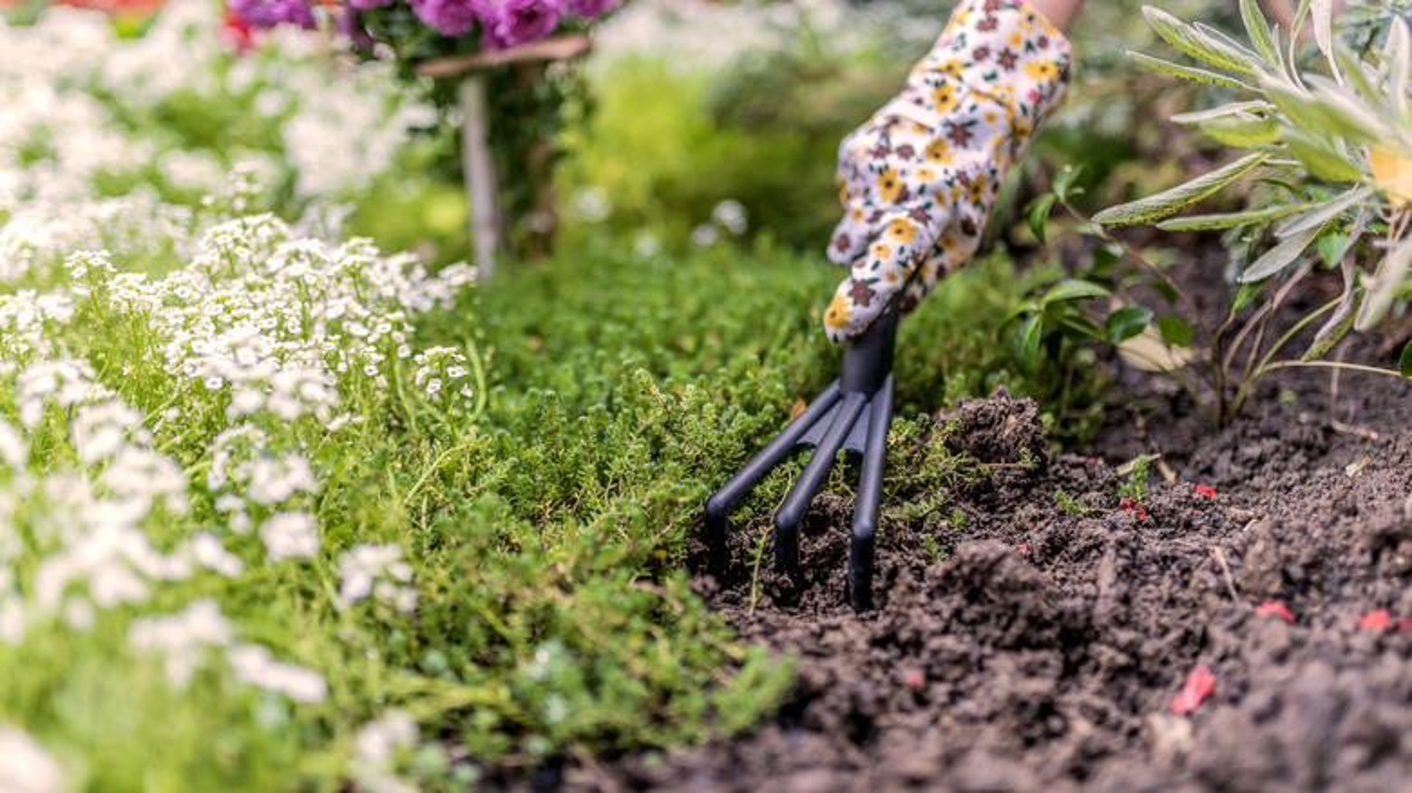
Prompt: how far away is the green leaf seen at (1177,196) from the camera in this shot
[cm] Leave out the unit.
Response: 65.5

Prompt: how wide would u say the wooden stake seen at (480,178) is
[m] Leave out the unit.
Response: 0.023

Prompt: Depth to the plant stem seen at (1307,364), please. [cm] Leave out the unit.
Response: 68.9

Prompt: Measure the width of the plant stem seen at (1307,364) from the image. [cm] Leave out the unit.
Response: 0.3

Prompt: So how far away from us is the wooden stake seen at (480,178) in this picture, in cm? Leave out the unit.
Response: 99.7

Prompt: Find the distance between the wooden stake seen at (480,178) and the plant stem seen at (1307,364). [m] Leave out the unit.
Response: 0.607

